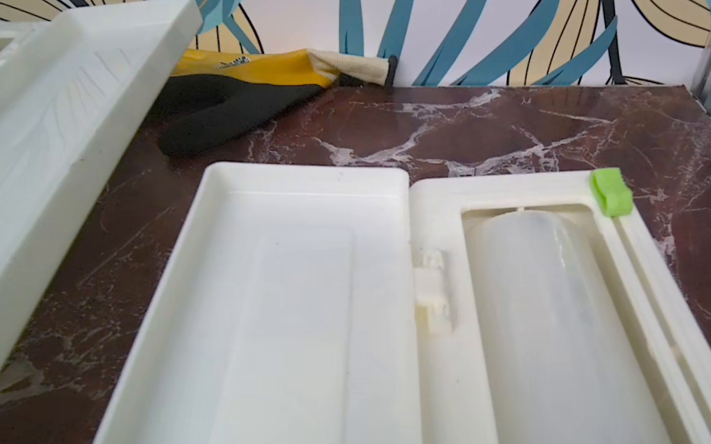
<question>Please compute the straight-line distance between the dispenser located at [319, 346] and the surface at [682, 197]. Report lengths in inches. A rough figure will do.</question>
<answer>11 inches</answer>
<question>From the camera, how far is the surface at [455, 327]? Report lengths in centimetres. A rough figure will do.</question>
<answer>14 centimetres</answer>
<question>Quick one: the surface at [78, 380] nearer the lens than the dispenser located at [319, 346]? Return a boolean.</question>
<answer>False</answer>
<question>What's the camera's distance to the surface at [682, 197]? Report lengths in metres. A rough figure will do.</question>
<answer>0.28 metres</answer>
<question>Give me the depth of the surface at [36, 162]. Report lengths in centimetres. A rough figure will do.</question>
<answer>23 centimetres</answer>
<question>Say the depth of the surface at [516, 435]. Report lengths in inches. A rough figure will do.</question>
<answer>5 inches</answer>
